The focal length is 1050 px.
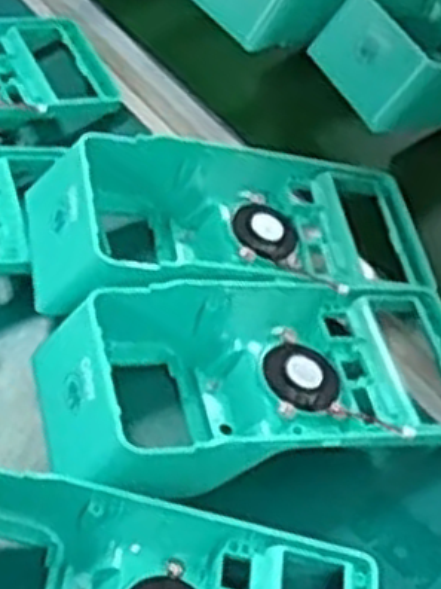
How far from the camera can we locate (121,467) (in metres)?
0.400

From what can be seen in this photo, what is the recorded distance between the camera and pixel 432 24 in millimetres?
604

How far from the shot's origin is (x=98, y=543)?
0.411 m

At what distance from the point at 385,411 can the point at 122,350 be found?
0.115 m

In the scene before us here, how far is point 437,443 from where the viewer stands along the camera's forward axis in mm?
451

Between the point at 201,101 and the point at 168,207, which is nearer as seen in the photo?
the point at 168,207

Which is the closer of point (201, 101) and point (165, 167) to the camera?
point (165, 167)

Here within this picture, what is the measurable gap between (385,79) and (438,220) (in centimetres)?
7.8

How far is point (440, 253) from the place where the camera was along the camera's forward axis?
531mm

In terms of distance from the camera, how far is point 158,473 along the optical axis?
40.7 cm

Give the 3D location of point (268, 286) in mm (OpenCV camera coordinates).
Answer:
(21, -4, 474)

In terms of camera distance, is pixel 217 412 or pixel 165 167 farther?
pixel 165 167

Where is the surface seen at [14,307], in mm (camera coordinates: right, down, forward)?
(-101, 6, 508)

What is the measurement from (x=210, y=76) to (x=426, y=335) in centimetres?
21.7

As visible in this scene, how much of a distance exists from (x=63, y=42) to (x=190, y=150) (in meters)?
0.140

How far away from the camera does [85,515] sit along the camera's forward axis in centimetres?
40.5

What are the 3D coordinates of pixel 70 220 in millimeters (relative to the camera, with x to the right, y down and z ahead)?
(-68, -33, 472)

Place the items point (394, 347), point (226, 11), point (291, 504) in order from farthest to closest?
point (226, 11) > point (394, 347) > point (291, 504)

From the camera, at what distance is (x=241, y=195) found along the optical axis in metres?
0.530

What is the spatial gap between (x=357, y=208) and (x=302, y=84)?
0.114 meters

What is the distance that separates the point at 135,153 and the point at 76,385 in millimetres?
136

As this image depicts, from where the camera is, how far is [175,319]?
0.460 meters

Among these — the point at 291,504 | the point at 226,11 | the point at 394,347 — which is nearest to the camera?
the point at 291,504
